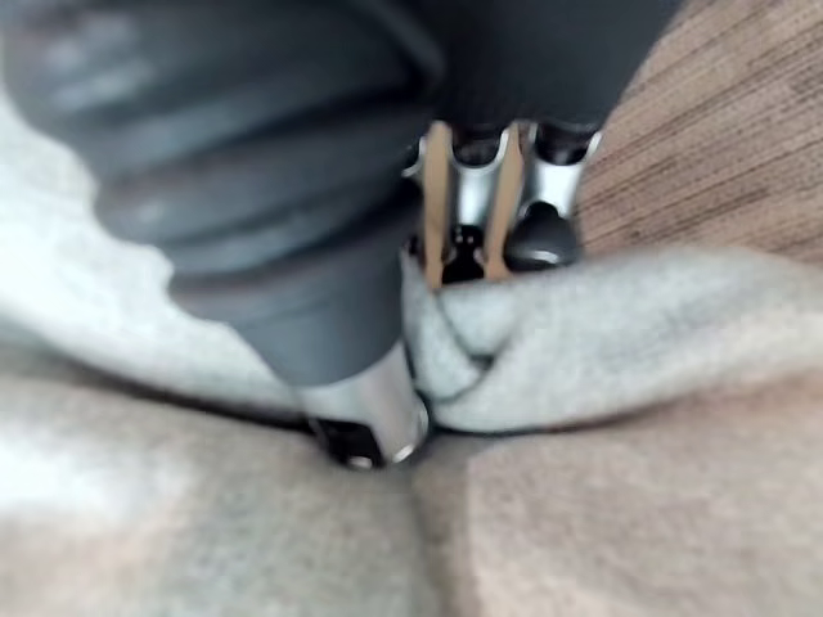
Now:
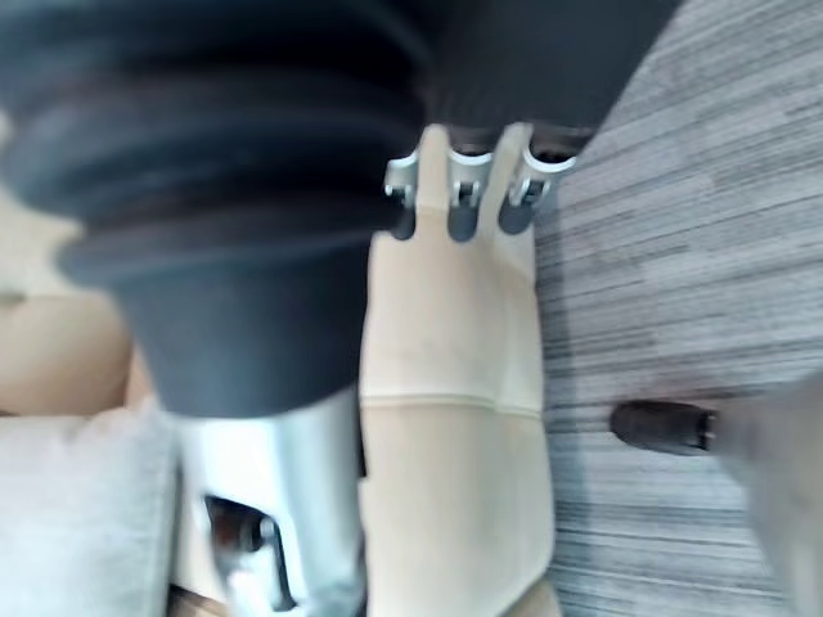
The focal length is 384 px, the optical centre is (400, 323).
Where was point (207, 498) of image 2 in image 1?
on the gripper
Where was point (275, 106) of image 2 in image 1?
on the gripper
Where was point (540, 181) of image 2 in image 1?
on the gripper
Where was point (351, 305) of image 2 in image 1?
on the gripper
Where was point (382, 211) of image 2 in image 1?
on the gripper
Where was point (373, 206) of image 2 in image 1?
on the gripper
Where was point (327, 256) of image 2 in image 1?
on the gripper
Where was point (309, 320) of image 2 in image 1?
on the gripper
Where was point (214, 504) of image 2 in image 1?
on the gripper
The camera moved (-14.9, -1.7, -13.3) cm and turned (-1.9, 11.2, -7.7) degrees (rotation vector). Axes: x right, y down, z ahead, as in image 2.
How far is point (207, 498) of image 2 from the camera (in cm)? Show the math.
Same point in image 1: it moves with the camera, so can't triangulate
Depth by eye ≈ 7.6 cm
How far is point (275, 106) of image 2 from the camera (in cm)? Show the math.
Same point in image 1: it moves with the camera, so can't triangulate
Depth by eye ≈ 4.9 cm
